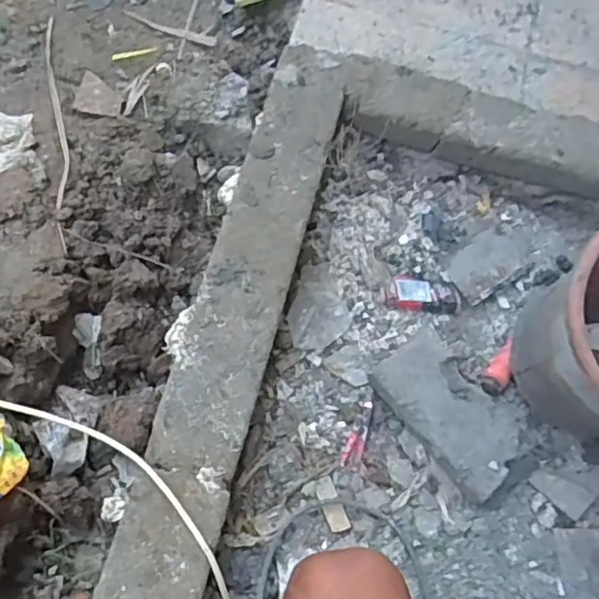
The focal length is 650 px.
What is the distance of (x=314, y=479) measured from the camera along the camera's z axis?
0.793 metres

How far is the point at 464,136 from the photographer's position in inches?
36.56

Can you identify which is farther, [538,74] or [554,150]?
[538,74]

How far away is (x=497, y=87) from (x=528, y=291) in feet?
1.098

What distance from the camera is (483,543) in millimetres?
784

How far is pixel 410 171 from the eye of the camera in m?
0.985

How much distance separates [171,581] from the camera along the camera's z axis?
60.3 centimetres

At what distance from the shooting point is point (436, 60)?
108.2 cm

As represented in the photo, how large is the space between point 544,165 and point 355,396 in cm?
40.0

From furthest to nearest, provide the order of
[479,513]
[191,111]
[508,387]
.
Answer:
1. [191,111]
2. [508,387]
3. [479,513]

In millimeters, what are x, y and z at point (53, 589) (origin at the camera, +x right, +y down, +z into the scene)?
(-285, 338, 703)

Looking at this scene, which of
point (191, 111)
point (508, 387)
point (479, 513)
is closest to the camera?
point (479, 513)

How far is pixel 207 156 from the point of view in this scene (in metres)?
1.034

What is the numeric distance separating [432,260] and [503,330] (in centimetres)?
13.3

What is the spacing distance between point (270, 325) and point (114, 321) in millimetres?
206

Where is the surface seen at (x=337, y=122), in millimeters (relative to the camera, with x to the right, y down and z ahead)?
(45, -229, 894)

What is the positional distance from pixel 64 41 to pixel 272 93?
0.353 metres

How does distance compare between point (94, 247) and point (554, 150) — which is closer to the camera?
point (94, 247)

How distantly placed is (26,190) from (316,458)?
20.18 inches

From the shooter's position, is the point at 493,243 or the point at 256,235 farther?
the point at 493,243

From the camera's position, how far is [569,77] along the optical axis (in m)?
1.097

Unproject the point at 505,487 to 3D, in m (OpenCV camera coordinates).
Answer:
(0.246, 0.231, 0.820)

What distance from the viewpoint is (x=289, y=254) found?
78.9 centimetres
